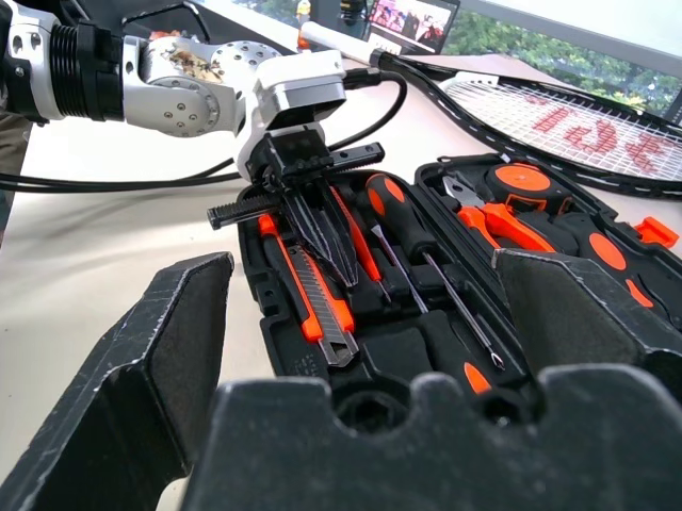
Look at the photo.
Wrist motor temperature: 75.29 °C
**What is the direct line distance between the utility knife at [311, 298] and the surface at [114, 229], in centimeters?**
~17 cm

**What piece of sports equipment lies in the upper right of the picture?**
A tennis racket

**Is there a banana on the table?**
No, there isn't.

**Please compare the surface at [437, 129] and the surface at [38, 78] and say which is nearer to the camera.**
the surface at [38, 78]

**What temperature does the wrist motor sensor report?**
The wrist motor sensor reports 75.29 °C.

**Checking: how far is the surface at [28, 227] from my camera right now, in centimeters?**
~30 cm

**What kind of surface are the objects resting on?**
A pale, light-coloured tabletop

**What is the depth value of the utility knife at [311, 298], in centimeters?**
~24 cm

